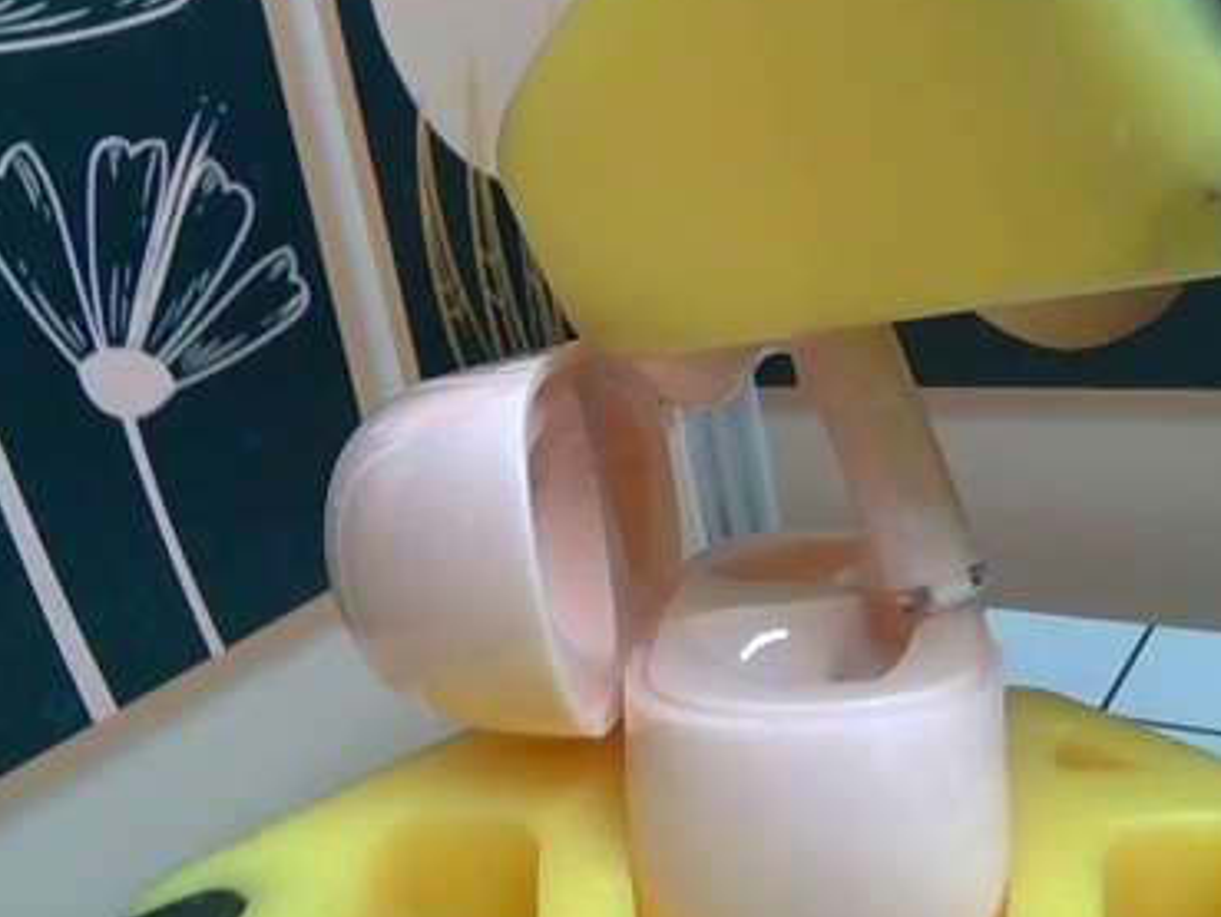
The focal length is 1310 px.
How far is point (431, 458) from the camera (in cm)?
6.9
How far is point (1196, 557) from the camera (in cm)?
77.0
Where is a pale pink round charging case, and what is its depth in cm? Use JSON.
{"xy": [504, 547], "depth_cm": 6.6}
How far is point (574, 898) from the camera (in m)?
0.062
